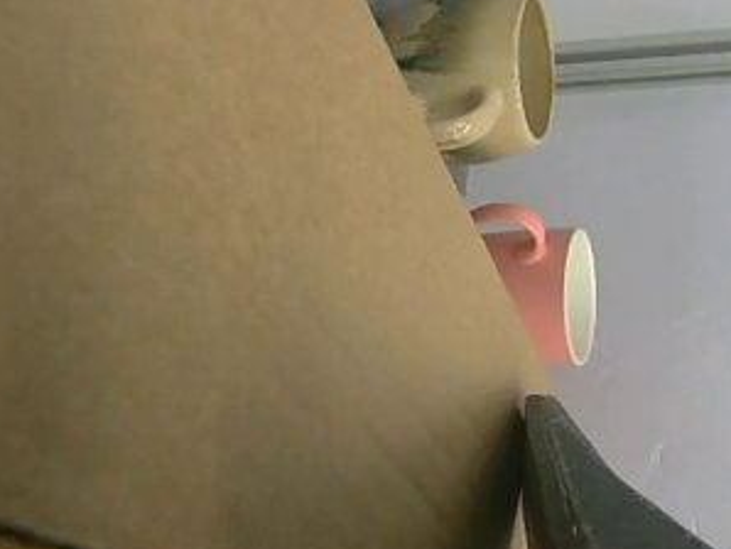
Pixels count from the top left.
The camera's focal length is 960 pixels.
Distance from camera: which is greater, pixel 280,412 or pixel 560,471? Pixel 560,471 is more distant.
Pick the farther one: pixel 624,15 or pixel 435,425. Pixel 624,15 is farther.
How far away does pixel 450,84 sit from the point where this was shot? It's 49.1 centimeters away.
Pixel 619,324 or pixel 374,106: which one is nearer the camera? I'd say pixel 374,106.
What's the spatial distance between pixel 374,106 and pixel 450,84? Somewhere around 39.6 centimeters.
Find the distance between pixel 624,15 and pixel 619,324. Looks like 22.6 centimeters.
